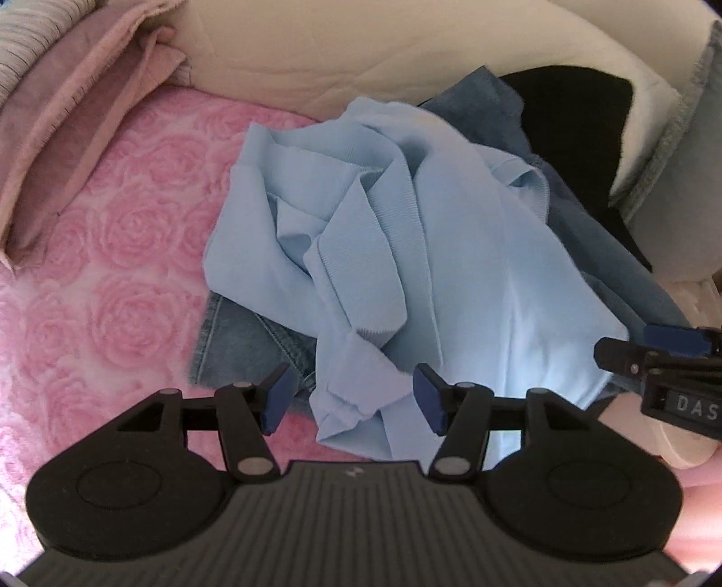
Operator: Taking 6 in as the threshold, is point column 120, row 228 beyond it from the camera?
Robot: yes
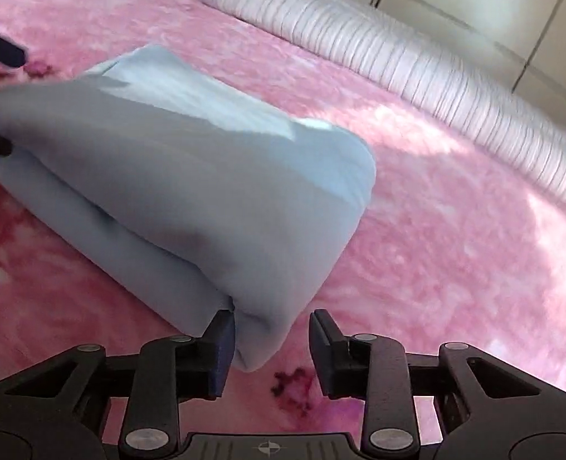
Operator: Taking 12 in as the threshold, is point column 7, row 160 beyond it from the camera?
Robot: no
